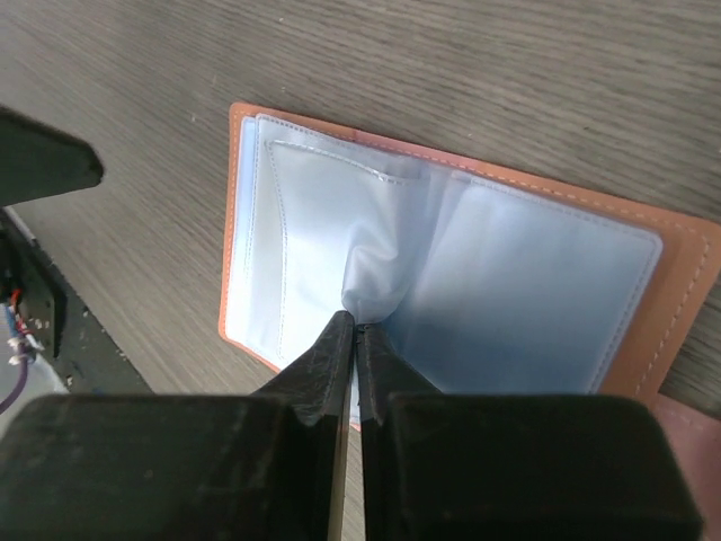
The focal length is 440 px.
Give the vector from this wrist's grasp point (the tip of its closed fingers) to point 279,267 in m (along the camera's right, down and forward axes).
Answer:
(-0.029, -0.019, 0.019)

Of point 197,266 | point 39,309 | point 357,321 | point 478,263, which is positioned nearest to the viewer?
point 478,263

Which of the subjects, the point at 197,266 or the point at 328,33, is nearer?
the point at 328,33

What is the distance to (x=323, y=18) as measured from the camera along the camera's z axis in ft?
0.477

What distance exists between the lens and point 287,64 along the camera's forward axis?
0.159 meters

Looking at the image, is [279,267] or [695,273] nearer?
[695,273]

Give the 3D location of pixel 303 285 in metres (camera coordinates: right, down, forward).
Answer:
(-0.021, 0.006, 0.162)

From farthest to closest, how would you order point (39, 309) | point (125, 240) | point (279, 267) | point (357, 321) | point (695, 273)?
point (39, 309) → point (125, 240) → point (279, 267) → point (357, 321) → point (695, 273)

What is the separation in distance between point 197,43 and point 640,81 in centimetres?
17.1

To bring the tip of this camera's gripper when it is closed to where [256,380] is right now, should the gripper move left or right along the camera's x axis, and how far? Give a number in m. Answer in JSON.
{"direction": "left", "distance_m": 0.046}

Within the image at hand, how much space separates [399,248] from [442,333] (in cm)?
2.8

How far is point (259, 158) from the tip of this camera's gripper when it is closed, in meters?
0.071

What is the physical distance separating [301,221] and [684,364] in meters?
0.117

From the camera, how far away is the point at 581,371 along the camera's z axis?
0.108 meters

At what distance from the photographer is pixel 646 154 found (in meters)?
0.097

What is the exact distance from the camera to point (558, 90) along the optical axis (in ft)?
0.348

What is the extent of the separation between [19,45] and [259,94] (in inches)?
10.55

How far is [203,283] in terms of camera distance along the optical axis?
0.218 m

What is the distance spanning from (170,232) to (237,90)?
0.089 metres

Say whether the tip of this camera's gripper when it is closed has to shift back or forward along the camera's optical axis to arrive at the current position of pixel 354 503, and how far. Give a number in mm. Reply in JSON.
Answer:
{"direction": "forward", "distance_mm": 29}

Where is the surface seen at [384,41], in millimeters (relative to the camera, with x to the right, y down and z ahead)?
(7, -69, 133)

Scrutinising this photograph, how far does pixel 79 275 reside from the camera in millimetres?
321

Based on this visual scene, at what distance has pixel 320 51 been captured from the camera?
149mm

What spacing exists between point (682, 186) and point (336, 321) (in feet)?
0.305

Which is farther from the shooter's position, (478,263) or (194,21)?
(194,21)

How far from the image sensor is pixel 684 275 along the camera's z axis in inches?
3.76

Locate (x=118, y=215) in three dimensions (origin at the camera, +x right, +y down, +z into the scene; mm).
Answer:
(-146, -33, 264)
